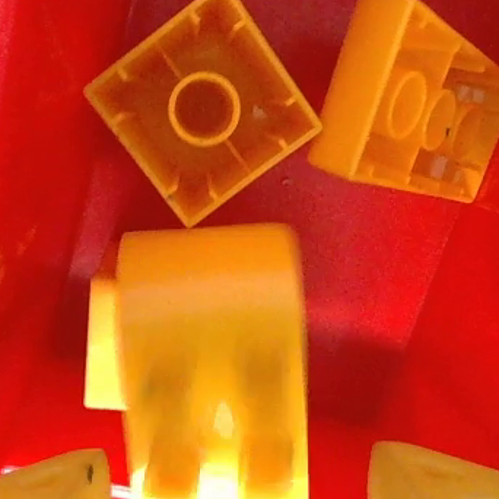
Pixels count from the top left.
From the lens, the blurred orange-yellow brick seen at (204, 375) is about 4 inches away.
